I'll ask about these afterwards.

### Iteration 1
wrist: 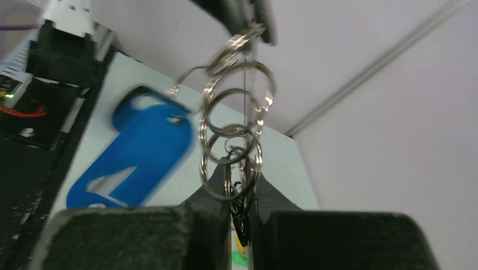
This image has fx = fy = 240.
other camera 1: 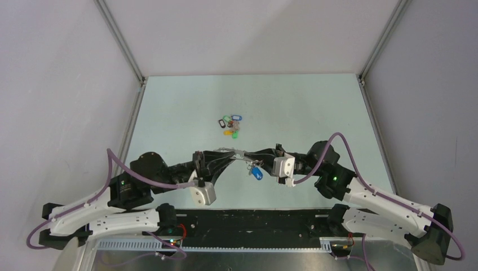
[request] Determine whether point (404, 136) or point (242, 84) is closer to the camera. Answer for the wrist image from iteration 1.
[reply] point (404, 136)
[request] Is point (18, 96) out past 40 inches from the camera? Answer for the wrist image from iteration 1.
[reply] no

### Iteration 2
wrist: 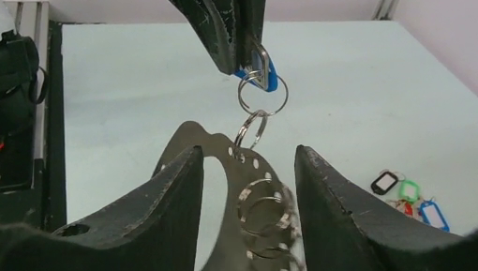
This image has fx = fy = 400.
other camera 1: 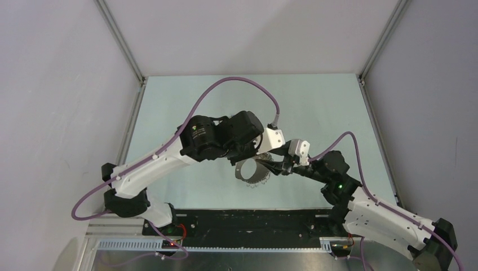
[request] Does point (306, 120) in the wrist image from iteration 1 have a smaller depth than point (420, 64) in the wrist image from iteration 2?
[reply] no

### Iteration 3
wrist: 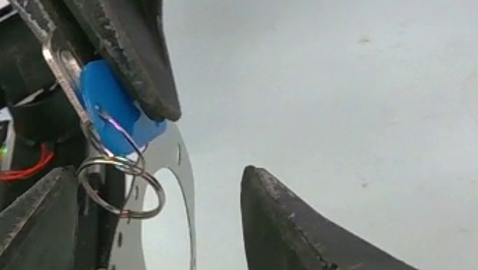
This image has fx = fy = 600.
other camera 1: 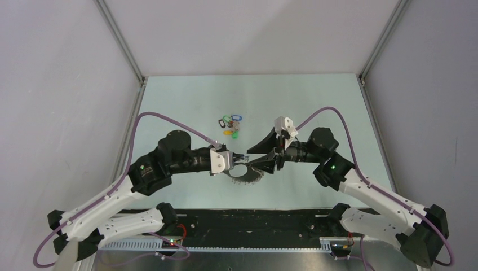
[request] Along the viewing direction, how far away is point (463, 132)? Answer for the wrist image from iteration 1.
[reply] about 22.9 inches
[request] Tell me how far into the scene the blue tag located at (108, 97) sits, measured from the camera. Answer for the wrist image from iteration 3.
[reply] about 5.2 inches
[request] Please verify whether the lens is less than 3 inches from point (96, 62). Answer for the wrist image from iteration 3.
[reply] no
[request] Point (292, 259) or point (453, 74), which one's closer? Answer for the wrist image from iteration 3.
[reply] point (292, 259)
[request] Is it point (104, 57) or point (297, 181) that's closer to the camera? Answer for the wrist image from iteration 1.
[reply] point (104, 57)
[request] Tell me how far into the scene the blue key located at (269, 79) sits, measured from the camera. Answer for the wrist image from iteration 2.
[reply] about 6.0 inches
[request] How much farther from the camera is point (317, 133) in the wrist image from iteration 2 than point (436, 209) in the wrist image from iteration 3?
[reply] 4.0 inches
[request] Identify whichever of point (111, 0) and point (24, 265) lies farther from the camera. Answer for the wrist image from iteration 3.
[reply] point (111, 0)
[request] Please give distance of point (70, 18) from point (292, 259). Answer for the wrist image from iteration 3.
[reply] about 3.0 inches
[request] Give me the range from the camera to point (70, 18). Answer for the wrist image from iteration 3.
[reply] about 5.3 inches
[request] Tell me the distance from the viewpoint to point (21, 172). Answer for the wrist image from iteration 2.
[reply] about 17.5 inches
